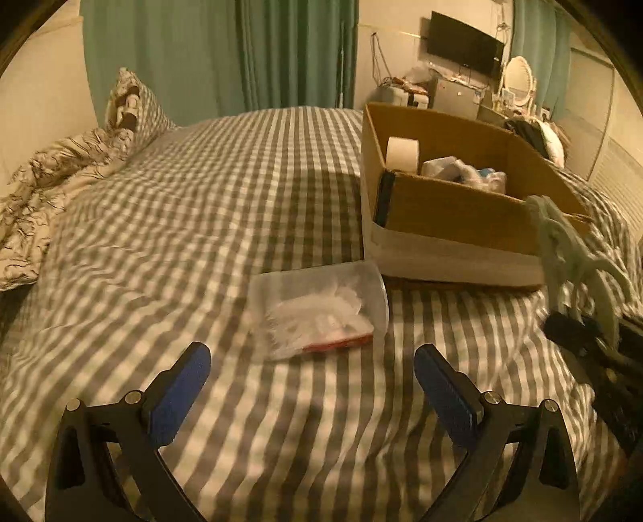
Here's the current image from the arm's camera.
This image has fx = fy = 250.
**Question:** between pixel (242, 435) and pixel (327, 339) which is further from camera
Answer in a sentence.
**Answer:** Pixel (327, 339), it's more distant.

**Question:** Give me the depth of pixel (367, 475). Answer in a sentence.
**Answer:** I'd estimate 11.7 centimetres.

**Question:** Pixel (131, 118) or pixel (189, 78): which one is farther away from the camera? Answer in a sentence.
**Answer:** Pixel (189, 78) is more distant.

